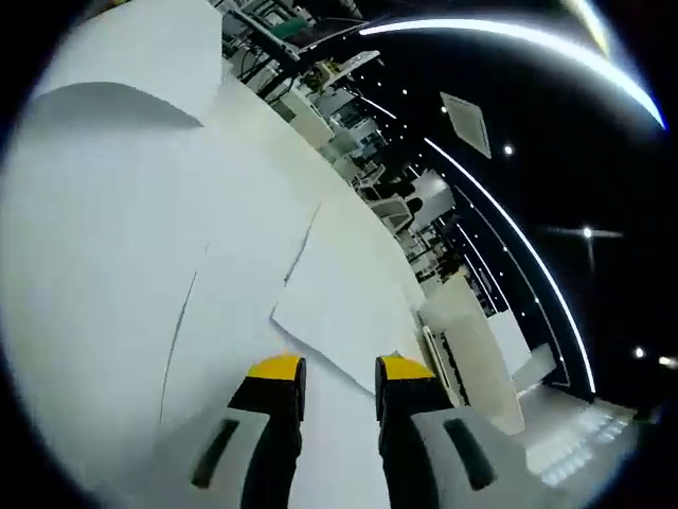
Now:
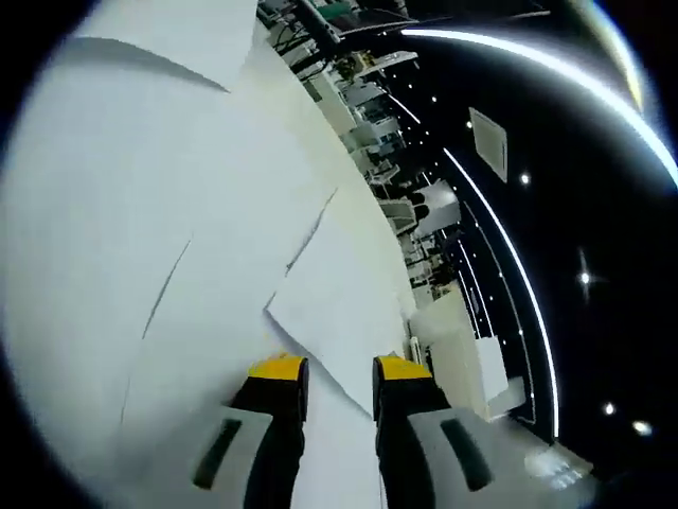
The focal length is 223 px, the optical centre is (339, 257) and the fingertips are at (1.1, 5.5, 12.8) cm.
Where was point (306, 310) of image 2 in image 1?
[310, 315]
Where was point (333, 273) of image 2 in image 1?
[331, 281]
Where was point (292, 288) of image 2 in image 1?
[294, 298]
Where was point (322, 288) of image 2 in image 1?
[322, 296]
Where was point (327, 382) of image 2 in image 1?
[339, 376]
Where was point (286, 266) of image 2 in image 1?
[283, 280]
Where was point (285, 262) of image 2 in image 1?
[282, 276]
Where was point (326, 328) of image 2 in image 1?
[331, 330]
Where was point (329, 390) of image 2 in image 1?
[342, 383]
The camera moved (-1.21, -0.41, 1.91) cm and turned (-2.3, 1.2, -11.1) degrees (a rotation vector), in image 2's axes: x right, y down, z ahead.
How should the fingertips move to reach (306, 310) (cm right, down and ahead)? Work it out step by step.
Match in image 1: (310, 315)
Lens distortion: small
Corrected for the turn = (310, 315) rotated by (2.3, -1.2, 11.1) degrees = (296, 299)
Parallax in y = 299 - 310 = -11 px
Pixels from centre = 299 - 257 = 42 px
Depth = (focal length * move down - pixels from centre * move ahead) / parallax = (223 * (-0.41) - 42 * 1.91) / (-11) = (-91.43 - 80.22) / (-11) = -171.65 / (-11) = 15.6 cm
Right of the camera = (x - centre x) * depth / focal length = (306 - 339) * 15.6 / 223 = -2.3 cm
Down from the camera = (y - centre y) * depth / focal length = (310 - 257) * 15.6 / 223 = 3.7 cm
Offset = (right, down, depth) - fingertips = (-2.3, 3.7, 15.6) - (1.1, 5.5, 12.8) = (-3.4, -1.8, 2.8) cm
Between the fingers? no
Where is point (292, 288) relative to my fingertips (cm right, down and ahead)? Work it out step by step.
Match in image 1: (294, 298)
Lens distortion: too large to triangulate
Depth ~ 14.2 cm
Right of the camera = (x - centre x) * depth / focal length = (292 - 339) * 14.2 / 223 = -3.0 cm
Down from the camera = (y - centre y) * depth / focal length = (288 - 257) * 14.2 / 223 = 2.0 cm
Offset = (right, down, depth) - fingertips = (-3.0, 2.0, 14.2) - (1.1, 5.5, 12.8) = (-4.1, -3.5, 1.4) cm
Between the fingers? no
